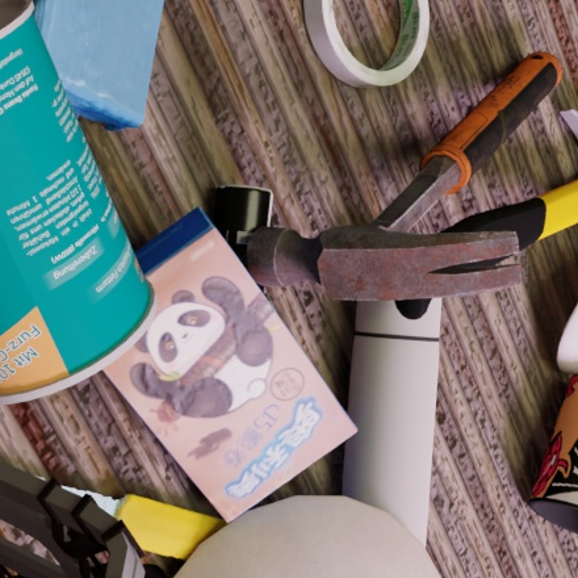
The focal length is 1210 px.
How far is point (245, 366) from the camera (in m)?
0.61
